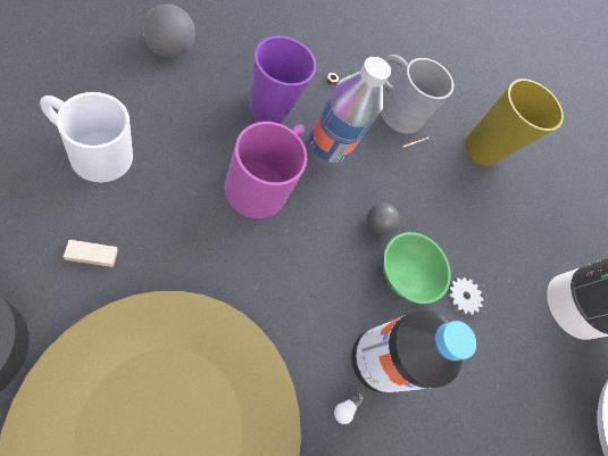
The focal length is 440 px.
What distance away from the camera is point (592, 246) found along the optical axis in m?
0.678

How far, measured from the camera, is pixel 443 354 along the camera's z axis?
1.255ft

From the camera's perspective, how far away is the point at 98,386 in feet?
1.393

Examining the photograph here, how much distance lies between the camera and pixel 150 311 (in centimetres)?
45.2

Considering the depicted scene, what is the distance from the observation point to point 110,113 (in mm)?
483

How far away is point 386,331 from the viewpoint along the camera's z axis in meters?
0.442

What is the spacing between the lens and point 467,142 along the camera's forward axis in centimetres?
67.5

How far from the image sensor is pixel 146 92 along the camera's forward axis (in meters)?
0.558

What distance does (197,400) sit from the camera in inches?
17.52

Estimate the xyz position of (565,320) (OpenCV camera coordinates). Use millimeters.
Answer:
(336, 117, 596)
